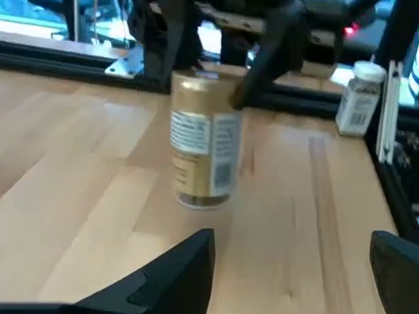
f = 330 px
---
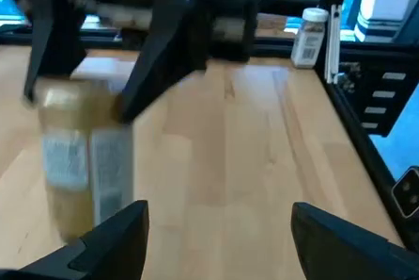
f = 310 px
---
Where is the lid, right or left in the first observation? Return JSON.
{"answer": "right"}
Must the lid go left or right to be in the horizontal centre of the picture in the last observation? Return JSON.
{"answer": "right"}
